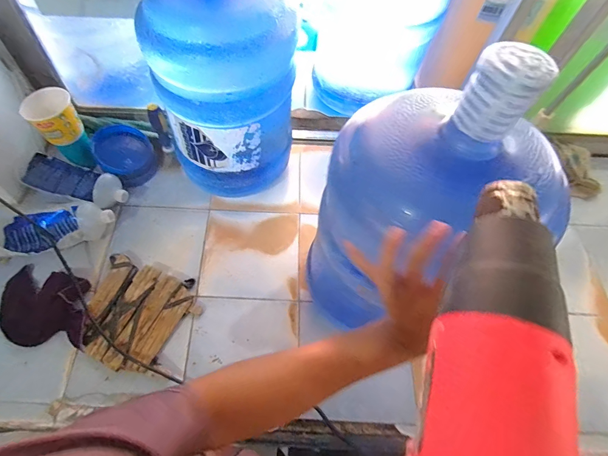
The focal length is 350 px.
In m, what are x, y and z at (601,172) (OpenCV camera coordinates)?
(0.741, -0.138, 0.963)

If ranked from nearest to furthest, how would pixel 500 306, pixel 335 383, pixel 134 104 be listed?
pixel 500 306 → pixel 335 383 → pixel 134 104

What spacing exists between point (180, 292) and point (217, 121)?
12.71 inches

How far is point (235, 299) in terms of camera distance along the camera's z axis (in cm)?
67.6

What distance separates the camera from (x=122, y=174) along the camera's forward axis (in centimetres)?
75.2

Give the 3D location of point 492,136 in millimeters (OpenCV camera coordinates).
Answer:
(171, -84, 341)

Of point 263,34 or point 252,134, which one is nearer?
point 263,34

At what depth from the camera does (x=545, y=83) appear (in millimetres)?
300

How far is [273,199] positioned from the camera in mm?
878

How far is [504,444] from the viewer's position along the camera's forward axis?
175 millimetres

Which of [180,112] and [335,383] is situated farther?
[180,112]

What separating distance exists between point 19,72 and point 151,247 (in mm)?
470

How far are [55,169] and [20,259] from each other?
214 mm

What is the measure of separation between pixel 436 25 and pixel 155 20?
1.837 feet

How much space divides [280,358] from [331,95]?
671 millimetres

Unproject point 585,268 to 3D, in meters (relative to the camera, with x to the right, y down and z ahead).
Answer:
(0.561, 0.082, 0.767)

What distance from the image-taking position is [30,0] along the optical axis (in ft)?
2.03

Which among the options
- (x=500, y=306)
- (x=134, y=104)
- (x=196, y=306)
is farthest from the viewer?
(x=134, y=104)

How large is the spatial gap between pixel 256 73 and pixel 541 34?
59.1 centimetres

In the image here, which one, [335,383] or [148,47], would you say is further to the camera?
[148,47]

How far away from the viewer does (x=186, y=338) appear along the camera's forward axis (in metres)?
0.63

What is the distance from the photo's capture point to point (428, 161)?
1.294ft

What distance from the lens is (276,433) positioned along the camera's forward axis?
563 mm
